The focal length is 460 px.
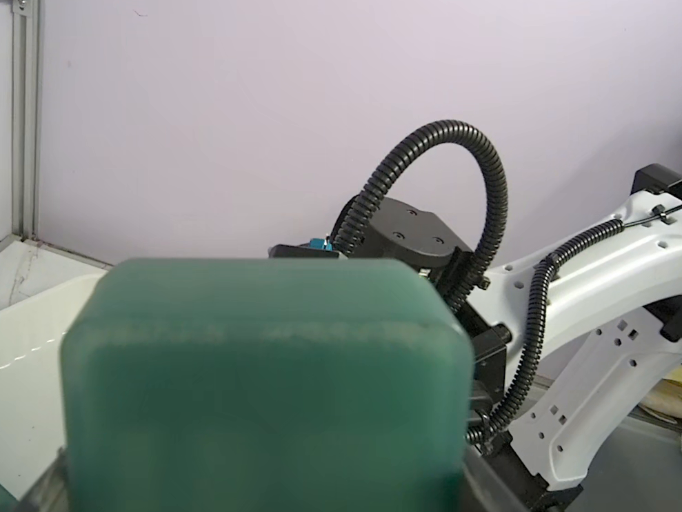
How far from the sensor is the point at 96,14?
60.1cm

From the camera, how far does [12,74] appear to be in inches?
24.23

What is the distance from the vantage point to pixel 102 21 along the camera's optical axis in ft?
1.989

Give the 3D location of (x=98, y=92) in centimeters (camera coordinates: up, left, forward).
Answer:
(23.7, 37.8, 65.4)

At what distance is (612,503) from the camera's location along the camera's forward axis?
29.16 inches

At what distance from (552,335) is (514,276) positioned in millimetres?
44

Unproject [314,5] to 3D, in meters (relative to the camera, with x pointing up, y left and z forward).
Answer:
(0.321, 0.038, 0.605)

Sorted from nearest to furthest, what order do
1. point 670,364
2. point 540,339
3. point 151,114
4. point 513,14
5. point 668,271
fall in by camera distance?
1. point 540,339
2. point 668,271
3. point 670,364
4. point 513,14
5. point 151,114

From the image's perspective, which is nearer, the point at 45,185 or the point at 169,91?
the point at 169,91

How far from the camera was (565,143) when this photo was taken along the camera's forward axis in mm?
702

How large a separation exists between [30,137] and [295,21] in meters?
0.462

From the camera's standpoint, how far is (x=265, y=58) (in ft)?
2.090

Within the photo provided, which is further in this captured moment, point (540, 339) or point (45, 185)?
point (45, 185)

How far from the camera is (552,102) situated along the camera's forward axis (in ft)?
2.212

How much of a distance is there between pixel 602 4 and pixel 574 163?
19.9 cm

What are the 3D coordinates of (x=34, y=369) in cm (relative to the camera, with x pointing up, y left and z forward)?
(-13.4, 38.9, 55.4)

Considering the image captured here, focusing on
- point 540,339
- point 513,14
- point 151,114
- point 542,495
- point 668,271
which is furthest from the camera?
point 151,114

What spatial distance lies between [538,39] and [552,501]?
19.90 inches

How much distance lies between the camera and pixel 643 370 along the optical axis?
1.482ft

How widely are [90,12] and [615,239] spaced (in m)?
0.684

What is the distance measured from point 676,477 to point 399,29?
0.764 m

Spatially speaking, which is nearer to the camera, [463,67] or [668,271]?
[668,271]

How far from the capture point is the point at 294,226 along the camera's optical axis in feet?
2.527
